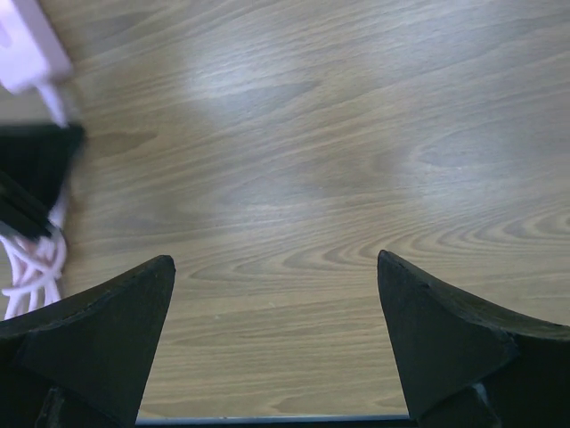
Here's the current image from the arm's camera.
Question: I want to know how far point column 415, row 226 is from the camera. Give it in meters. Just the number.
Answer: 0.271

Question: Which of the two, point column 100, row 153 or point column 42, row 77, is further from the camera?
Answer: point column 100, row 153

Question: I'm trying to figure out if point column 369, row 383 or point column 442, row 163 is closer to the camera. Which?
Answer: point column 442, row 163

